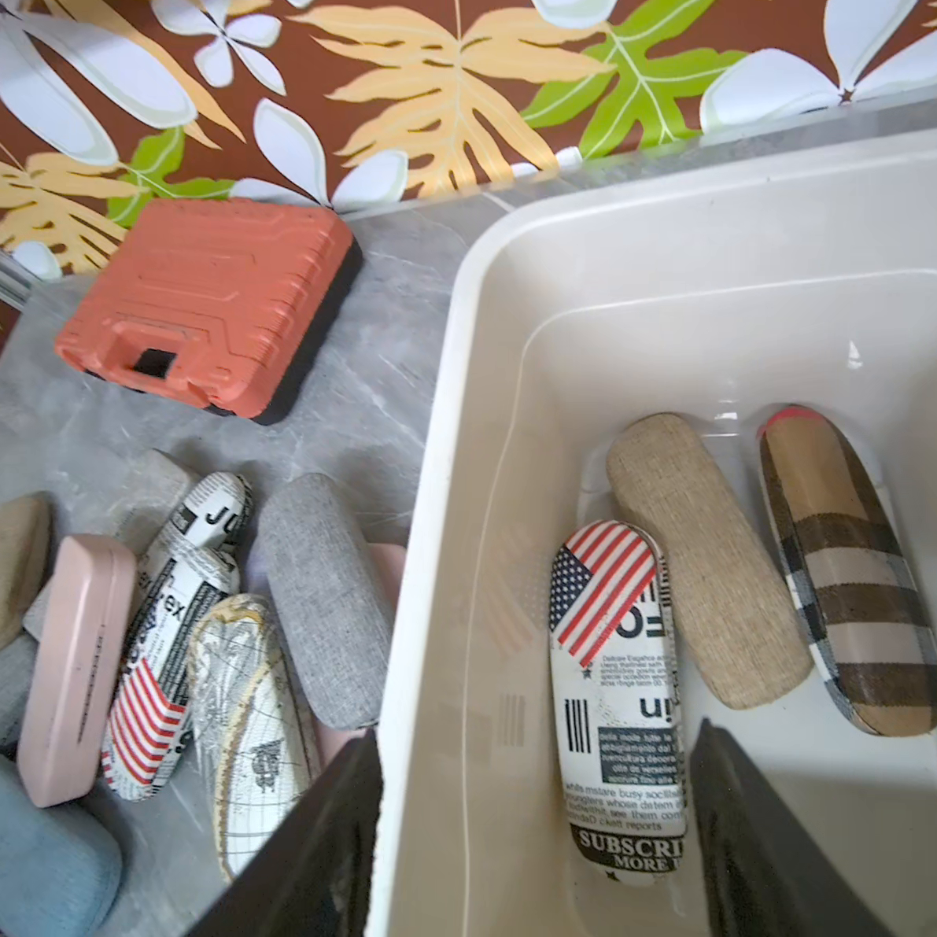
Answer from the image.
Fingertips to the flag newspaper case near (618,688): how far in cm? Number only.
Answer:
18.4
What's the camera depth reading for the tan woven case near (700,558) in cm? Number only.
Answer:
28.6
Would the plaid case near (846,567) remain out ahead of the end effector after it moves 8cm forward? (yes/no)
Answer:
yes
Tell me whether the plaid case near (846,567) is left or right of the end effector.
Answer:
right
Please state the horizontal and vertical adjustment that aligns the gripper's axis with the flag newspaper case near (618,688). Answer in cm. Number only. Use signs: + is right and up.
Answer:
4.8, -12.3
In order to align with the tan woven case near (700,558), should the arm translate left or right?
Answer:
right
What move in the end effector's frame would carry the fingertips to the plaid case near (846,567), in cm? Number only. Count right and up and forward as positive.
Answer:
15.2, -6.3, 14.1
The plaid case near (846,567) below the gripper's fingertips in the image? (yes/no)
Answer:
no
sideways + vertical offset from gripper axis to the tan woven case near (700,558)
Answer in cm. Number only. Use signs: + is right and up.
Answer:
9.6, -8.2
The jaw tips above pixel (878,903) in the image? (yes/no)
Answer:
yes
